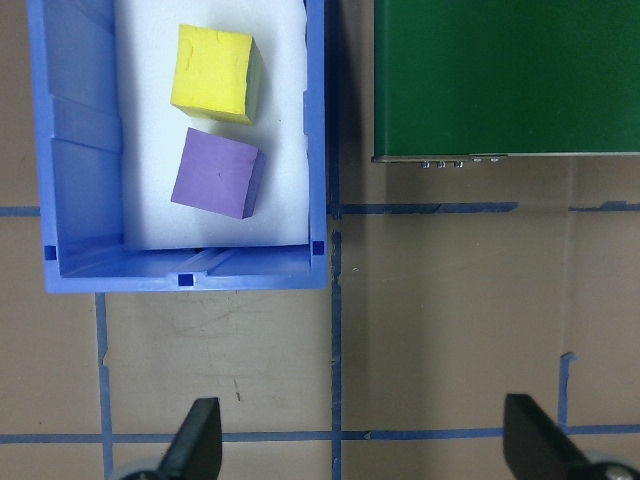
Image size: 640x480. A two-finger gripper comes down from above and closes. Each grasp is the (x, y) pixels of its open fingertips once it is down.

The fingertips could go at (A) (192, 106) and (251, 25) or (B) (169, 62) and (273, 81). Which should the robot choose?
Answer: B

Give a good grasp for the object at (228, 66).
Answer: [[169, 77], [270, 82]]

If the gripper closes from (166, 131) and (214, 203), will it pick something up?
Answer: No

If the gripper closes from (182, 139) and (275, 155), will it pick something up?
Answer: Yes

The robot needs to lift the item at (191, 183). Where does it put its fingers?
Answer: [[176, 164], [267, 187]]

